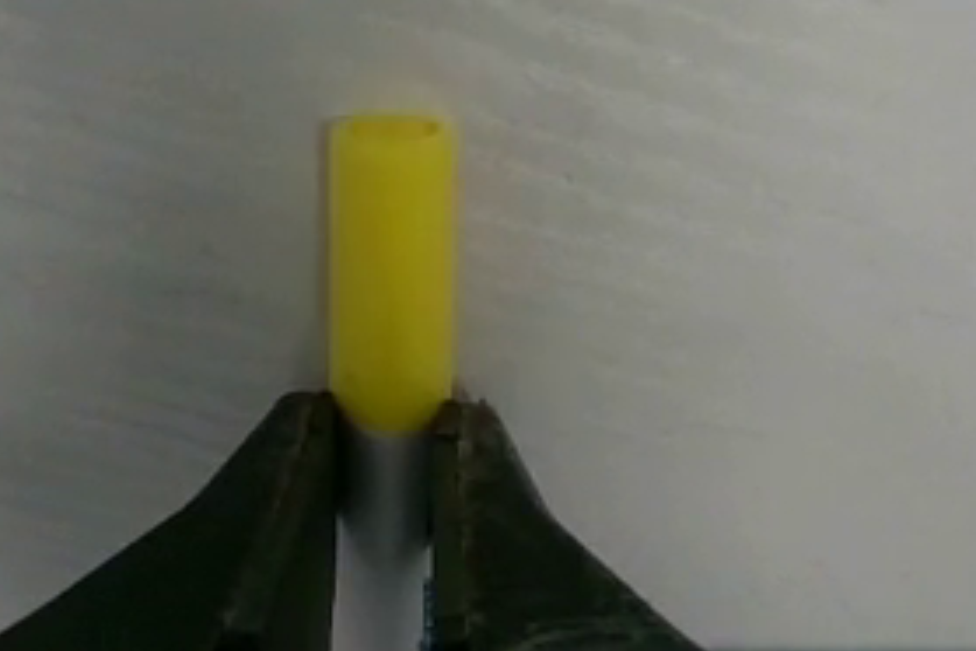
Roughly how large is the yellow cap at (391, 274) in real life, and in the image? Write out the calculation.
Real size: about 3.4 cm
Endpoints: (391, 117), (391, 432)
Size in the image = 432 - 117 = 315 px
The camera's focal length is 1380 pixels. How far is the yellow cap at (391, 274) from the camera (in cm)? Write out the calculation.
Distance = focal length * real size / size in the image = 1380 * 3.4 / 315 = 14.9 cm
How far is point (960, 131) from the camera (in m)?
0.143
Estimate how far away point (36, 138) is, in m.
0.137
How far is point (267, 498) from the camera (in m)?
0.111
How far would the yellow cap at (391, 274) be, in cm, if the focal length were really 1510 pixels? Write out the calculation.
Distance = focal length * real size / size in the image = 1510 * 3.4 / 315 = 16.3 cm
